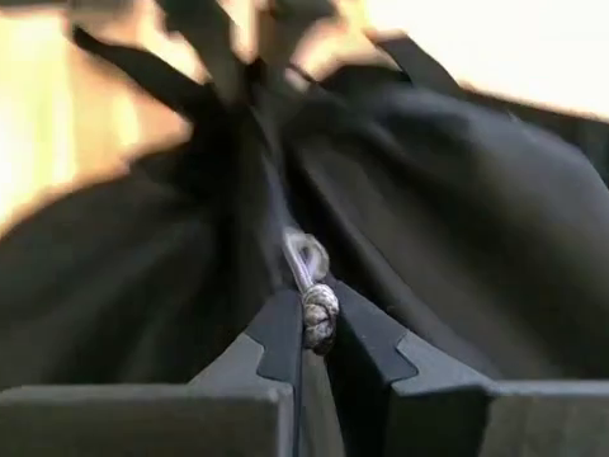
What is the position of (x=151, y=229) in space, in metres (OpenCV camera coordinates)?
(-0.087, 0.000, 0.228)

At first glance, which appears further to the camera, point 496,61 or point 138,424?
point 496,61

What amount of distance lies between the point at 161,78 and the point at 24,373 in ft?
0.624

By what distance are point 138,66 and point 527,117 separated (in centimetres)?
25.3

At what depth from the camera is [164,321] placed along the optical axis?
21.3 cm

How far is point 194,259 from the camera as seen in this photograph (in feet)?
0.738

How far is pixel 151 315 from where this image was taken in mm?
213

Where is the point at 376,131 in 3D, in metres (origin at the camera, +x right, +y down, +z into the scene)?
(0.039, -0.053, 0.229)

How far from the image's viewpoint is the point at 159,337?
0.688ft

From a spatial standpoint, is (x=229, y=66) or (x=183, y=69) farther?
(x=183, y=69)

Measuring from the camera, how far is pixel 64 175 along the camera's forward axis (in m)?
0.249

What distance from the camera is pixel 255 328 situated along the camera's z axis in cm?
7.6

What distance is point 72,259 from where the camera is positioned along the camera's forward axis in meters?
0.214

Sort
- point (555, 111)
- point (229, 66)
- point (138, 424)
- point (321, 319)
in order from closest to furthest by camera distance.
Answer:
point (138, 424) < point (321, 319) < point (229, 66) < point (555, 111)

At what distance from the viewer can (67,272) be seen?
0.694 ft

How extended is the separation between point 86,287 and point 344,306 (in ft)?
0.571

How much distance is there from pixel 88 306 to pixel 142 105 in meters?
0.135
